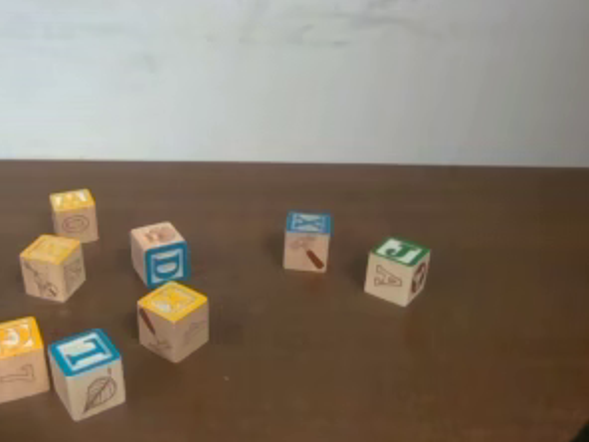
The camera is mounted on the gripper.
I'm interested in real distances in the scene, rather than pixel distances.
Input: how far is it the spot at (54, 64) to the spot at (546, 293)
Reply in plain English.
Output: Straight line: 446 mm.
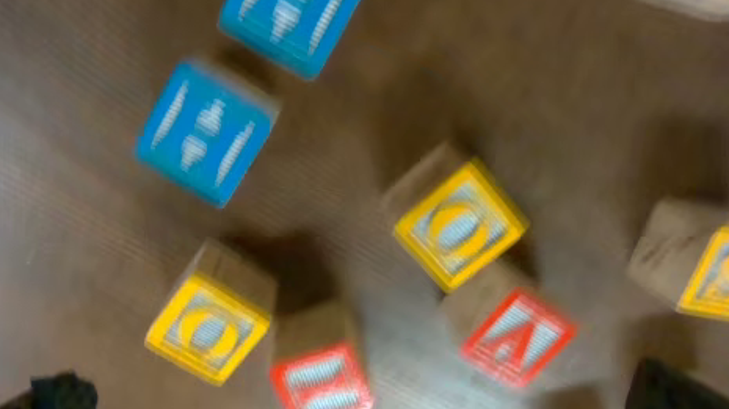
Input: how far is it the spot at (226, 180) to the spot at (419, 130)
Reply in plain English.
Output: Straight line: 69 mm.
